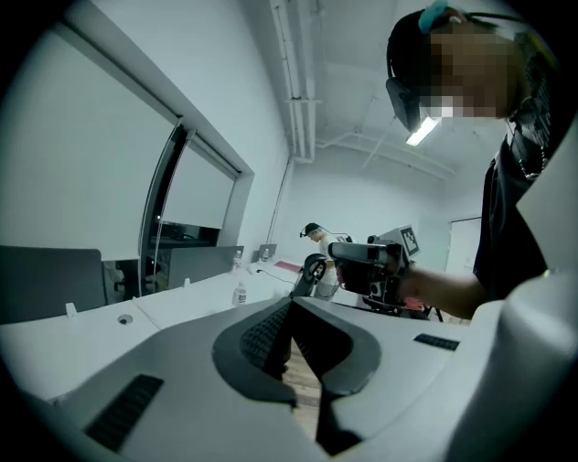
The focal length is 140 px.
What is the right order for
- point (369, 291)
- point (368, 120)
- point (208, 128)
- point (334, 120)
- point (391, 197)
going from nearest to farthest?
point (369, 291) → point (208, 128) → point (368, 120) → point (334, 120) → point (391, 197)

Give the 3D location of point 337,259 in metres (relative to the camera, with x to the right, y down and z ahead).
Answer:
(0.084, 0.049, 0.226)

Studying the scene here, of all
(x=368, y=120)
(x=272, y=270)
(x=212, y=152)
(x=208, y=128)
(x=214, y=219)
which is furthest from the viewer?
(x=368, y=120)

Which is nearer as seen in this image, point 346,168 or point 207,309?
point 207,309

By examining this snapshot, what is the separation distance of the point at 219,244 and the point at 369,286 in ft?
4.793

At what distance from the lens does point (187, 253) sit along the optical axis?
0.703 metres

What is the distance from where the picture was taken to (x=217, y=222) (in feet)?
4.238

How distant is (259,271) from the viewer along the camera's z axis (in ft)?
4.444

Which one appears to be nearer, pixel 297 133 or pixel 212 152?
pixel 212 152

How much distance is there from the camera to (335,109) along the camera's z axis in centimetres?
190.2

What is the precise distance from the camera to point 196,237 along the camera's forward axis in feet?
3.866

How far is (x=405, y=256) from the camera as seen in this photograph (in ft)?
0.653

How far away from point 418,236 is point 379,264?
331.3cm

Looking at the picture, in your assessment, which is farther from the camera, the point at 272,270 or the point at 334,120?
the point at 334,120

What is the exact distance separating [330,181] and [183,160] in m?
2.474

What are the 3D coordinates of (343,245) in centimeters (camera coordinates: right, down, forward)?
(8.7, 2.4, 21.1)

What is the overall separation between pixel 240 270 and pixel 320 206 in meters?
1.906

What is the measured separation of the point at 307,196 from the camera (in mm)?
2650

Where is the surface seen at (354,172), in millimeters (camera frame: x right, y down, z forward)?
(1341, -1207, 2552)

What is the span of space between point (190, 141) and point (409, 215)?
3593 mm

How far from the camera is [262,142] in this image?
1.363 metres

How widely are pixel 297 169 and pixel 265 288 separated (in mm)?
2422

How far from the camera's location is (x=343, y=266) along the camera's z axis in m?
0.249
